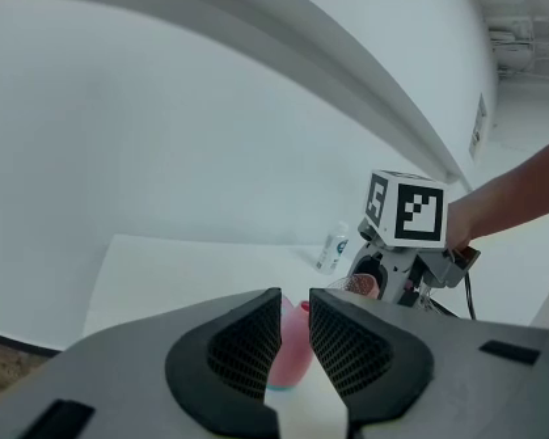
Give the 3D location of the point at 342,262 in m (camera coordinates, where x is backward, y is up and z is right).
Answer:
(-0.764, -0.179, 0.270)

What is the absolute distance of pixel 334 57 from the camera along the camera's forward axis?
538 mm

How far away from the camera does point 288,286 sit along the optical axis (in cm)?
53.8

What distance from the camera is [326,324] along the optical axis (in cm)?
9.2

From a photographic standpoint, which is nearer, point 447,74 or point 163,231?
point 163,231

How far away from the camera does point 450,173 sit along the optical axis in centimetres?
136.2

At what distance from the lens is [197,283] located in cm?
44.4

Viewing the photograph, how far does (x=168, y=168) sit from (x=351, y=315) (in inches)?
22.70

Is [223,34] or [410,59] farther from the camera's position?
[410,59]

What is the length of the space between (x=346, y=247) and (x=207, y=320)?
1028 millimetres

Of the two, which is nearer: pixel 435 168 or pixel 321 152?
pixel 321 152

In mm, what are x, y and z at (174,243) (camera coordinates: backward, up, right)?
(-559, -72, -289)

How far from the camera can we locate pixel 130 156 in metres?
0.459

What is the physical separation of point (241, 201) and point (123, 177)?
355 mm

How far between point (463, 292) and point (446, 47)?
2.429 m

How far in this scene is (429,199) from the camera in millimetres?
148

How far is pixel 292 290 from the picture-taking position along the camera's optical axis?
1.726ft

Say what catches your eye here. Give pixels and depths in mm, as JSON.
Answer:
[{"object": "cup", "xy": [364, 285], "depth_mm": 222}, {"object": "container", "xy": [294, 341], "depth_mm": 251}]
